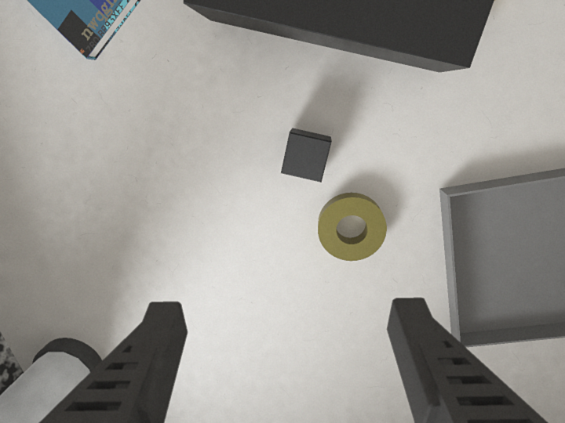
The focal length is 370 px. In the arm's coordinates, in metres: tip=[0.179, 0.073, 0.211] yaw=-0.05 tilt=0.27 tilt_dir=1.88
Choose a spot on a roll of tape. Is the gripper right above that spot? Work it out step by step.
Roll of tape: at (359, 242)
Where the gripper would land: (309, 164)
Offset right in the image ≈ 0.052 m
Offset up in the image ≈ -0.085 m
Image right, in the arm's axes = (cos(yaw), sin(yaw)) = (cos(-0.05), sin(-0.05)) = (0.999, -0.050)
Image up, in the arm's axes = (-sin(yaw), cos(yaw)) = (0.050, 0.999)
Move = offset right * image right + offset up * image up = 0.052 * (0.999, -0.050) + (-0.085) * (0.050, 0.999) = (0.048, -0.088) m
Goal = tip + move = (0.179, 0.073) + (0.048, -0.088) = (0.227, -0.015) m
Length of the move = sqrt(0.048^2 + (-0.088)^2) = 0.100 m
Lined up (within 0.02 m)? 0.100 >= 0.02, so no
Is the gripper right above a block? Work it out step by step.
Block: at (306, 154)
Where the gripper would land: (309, 164)
Offset right in the image ≈ -0.002 m
Offset up in the image ≈ 0.009 m
Image right, in the arm's axes = (cos(yaw), sin(yaw)) = (cos(-0.05), sin(-0.05)) = (0.999, -0.050)
Image up, in the arm's axes = (-sin(yaw), cos(yaw)) = (0.050, 0.999)
Move = offset right * image right + offset up * image up = -0.002 * (0.999, -0.050) + 0.009 * (0.050, 0.999) = (-0.002, 0.009) m
Goal = tip + move = (0.179, 0.073) + (-0.002, 0.009) = (0.177, 0.082) m
Length of the move = sqrt((-0.002)^2 + 0.009^2) = 0.009 m
Lined up (within 0.02 m)? 0.009 < 0.02, so yes
